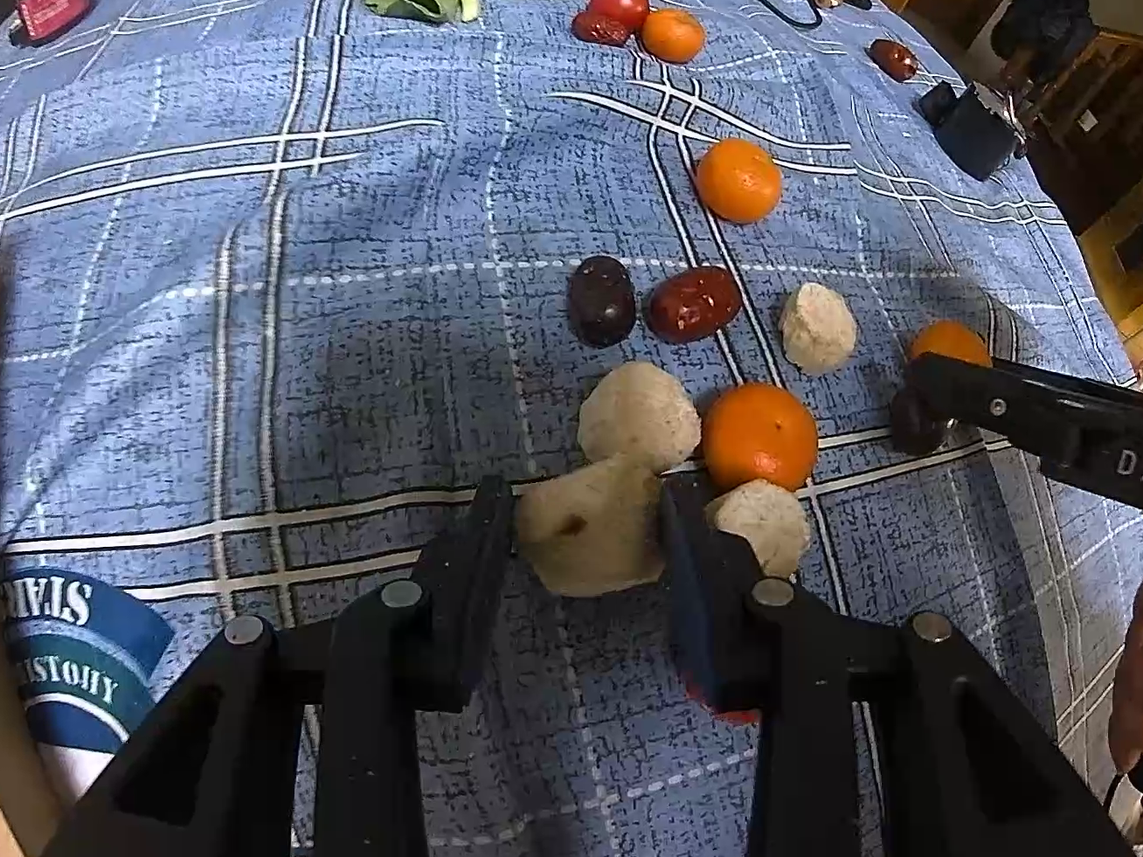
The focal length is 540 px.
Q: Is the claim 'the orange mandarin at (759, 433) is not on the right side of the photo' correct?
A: No.
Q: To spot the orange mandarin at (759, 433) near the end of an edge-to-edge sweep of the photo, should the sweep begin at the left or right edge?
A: Left.
